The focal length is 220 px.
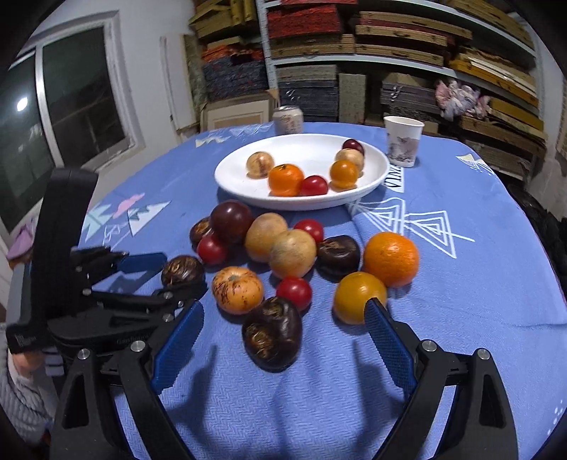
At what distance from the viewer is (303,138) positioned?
1.287 ft

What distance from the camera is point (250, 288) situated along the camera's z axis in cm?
15.2

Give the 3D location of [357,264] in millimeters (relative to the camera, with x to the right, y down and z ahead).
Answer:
(60, 19, 172)

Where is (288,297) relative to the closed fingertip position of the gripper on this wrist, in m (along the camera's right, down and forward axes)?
(0.002, 0.002, 0.021)

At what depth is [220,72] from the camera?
4.124 ft

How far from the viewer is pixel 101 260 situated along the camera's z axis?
0.140 m

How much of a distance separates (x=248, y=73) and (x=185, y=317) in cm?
169.2

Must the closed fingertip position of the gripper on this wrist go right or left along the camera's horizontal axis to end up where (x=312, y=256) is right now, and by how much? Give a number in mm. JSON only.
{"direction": "right", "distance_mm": 20}

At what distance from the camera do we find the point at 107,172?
97.2 centimetres

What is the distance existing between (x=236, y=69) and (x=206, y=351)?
1755mm

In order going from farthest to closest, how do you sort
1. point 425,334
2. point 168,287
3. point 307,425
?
point 168,287 → point 425,334 → point 307,425

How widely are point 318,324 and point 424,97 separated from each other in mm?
1401

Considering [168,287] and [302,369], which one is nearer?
[302,369]

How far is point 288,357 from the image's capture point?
12.1 centimetres

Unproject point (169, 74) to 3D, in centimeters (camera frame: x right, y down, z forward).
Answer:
(-82.6, -119.8, 105.4)

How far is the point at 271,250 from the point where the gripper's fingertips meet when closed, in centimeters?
4.8

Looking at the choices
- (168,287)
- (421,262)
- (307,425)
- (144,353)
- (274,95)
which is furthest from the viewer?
(274,95)

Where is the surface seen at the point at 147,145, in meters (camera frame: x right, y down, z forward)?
(-0.932, -0.653, 1.170)

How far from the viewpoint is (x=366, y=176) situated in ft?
0.952

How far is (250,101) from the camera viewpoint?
123.5 cm

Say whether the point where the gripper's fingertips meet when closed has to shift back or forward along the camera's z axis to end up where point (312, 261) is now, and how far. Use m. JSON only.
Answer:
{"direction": "forward", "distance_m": 0.041}

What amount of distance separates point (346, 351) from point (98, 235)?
423 millimetres

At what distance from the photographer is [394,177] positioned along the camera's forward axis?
0.993ft

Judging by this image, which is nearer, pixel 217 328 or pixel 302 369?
pixel 302 369

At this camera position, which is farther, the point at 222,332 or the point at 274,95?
the point at 274,95

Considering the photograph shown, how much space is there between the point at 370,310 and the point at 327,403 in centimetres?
6.7

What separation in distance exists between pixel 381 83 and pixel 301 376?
1.495 metres
